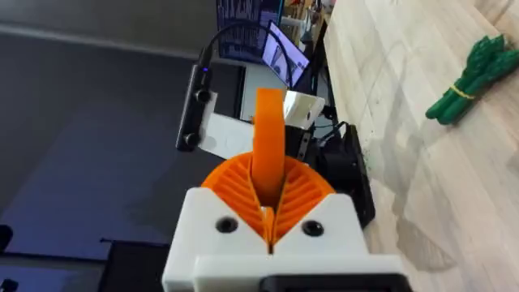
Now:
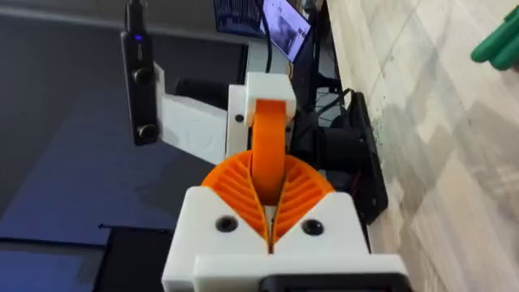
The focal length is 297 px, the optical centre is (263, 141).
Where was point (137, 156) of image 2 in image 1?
[137, 173]
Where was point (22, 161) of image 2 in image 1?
[23, 176]
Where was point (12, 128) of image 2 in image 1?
[15, 144]
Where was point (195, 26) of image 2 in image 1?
[195, 48]
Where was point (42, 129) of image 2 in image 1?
[44, 145]
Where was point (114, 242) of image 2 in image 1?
[115, 258]
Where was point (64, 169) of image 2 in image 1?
[65, 185]
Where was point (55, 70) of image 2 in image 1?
[59, 88]
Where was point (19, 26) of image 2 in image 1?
[24, 45]
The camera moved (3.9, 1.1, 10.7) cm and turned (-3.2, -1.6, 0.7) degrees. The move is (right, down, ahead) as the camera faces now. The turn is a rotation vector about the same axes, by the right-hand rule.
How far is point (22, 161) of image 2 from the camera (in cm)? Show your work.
In image 1: (23, 176)
Lens distortion: small
Corrected for the turn = (23, 176) rotated by (3.2, 1.6, -0.7) degrees = (38, 161)
Parallax in x = 38 - 22 = 16 px
Pixels from centre = 38 - 263 = -225 px
Depth = (focal length · move right - pixels from centre · move ahead) / parallax = (297 · 3.9 - (-225) · 10.7) / 16 = (1158.3 - (-2407.5)) / 16 = 3565.8 / 16 = 222.9 cm
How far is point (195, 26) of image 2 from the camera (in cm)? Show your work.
In image 1: (195, 48)
Lens distortion: small
Corrected for the turn = (195, 48) rotated by (3.2, 1.6, -0.7) degrees = (201, 31)
Parallax in x = 201 - 195 = 6 px, too small to triangulate
Depth ≈ 298.7 cm
